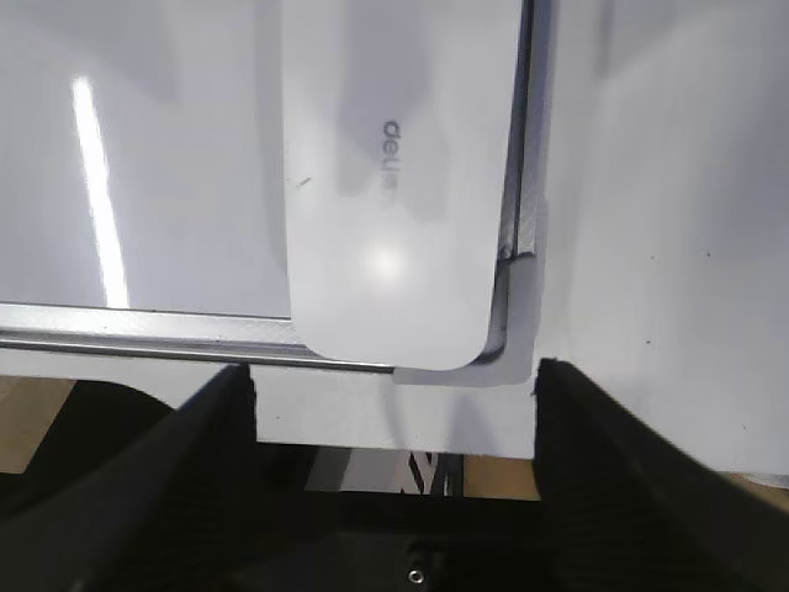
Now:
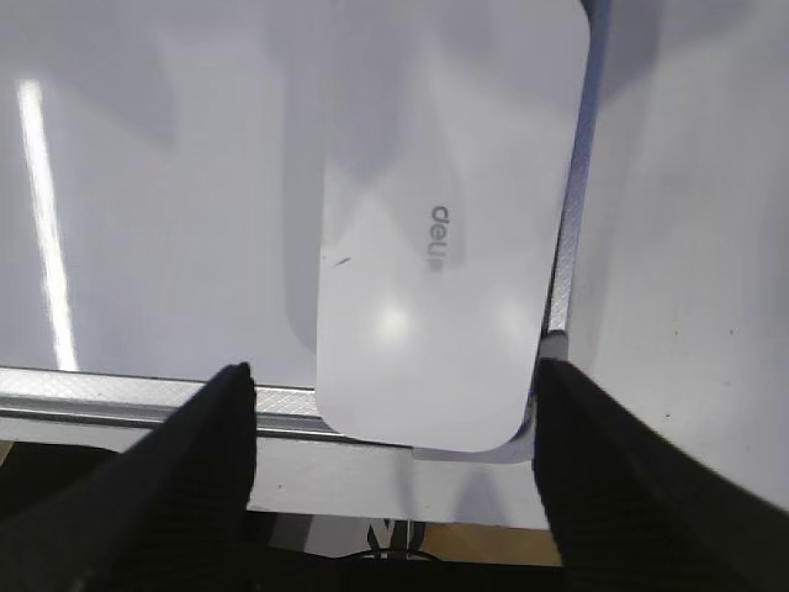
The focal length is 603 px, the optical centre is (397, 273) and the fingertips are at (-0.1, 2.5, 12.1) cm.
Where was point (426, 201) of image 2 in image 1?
[378, 117]
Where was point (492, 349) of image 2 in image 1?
[451, 265]
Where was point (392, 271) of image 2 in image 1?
[351, 191]
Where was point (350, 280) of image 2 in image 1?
[314, 203]
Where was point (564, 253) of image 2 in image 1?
[527, 175]
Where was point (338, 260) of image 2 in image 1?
[300, 181]
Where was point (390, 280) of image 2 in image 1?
[350, 201]
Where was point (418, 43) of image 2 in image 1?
out of view
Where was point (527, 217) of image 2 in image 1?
[473, 129]
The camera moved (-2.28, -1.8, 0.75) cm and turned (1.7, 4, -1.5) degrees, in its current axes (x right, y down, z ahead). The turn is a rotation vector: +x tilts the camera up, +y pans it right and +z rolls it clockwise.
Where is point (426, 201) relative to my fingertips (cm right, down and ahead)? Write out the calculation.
In image 1: (378, 117)
Lens distortion: small
With the camera's turn undone = (378, 117) rotated by (-1.7, -4, 1.5) degrees = (340, 134)
Shift in x = 340 - 426 = -86 px
Pixels from centre = 340 - 397 = -57 px
Depth = (focal length * move right - pixels from centre * move ahead) / shift = (603 * (-2.28) - (-57) * 0.75) / (-86) = (-1374.84 - (-42.75)) / (-86) = -1332.09 / (-86) = 15.5 cm
Right of the camera = (x - centre x) * depth / focal length = (426 - 397) * 15.5 / 603 = 0.7 cm
Down from the camera = (y - centre y) * depth / focal length = (201 - 273) * 15.5 / 603 = -1.9 cm
Offset = (right, down, depth) - fingertips = (0.7, -1.9, 15.5) - (-0.1, 2.5, 12.1) = (0.8, -4.4, 3.4) cm
Would closing now pinch that exact spot? no
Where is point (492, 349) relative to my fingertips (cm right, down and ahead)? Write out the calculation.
In image 1: (451, 265)
Lens distortion: small
With the camera's turn undone = (451, 265) rotated by (-1.7, -4, 1.5) degrees = (409, 284)
Shift in x = 409 - 492 = -83 px
Pixels from centre = 409 - 397 = 12 px
Depth = (focal length * move right - pixels from centre * move ahead) / shift = (603 * (-2.28) - 12 * 0.75) / (-83) = (-1374.84 - 9) / (-83) = -1383.84 / (-83) = 16.7 cm
Right of the camera = (x - centre x) * depth / focal length = (492 - 397) * 16.7 / 603 = 2.6 cm
Down from the camera = (y - centre y) * depth / focal length = (349 - 273) * 16.7 / 603 = 2.1 cm
Offset = (right, down, depth) - fingertips = (2.6, 2.1, 16.7) - (-0.1, 2.5, 12.1) = (2.7, -0.4, 4.6) cm
Would closing now pinch that exact spot? no
